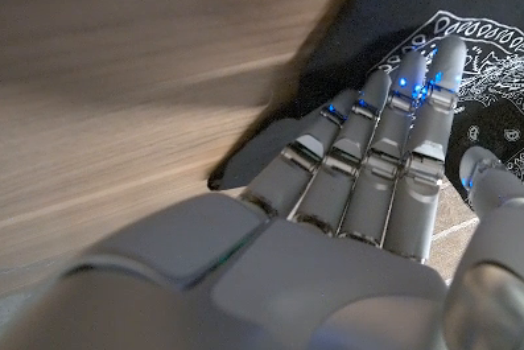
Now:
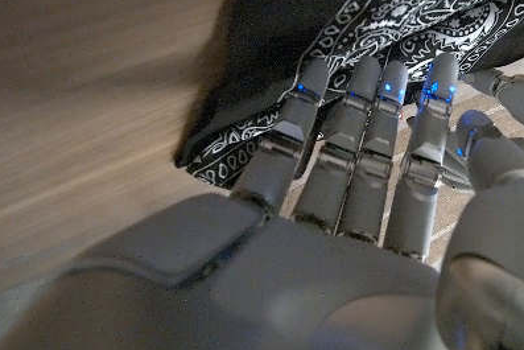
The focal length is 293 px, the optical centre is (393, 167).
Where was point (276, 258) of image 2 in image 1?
on the gripper
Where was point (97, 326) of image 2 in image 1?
on the gripper
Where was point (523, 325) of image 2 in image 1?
moved
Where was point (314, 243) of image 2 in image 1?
on the gripper
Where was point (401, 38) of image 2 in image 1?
hidden
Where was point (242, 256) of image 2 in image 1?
on the gripper
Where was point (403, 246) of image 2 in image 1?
on the gripper
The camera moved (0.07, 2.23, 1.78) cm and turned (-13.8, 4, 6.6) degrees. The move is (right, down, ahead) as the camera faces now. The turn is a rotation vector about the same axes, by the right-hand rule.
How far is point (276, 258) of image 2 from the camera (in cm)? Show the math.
Same point in image 1: it moves with the camera, so can't triangulate
Depth by eye ~ 6.5 cm
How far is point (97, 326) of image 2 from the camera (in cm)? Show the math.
Same point in image 1: it moves with the camera, so can't triangulate
Depth by eye ~ 4.7 cm
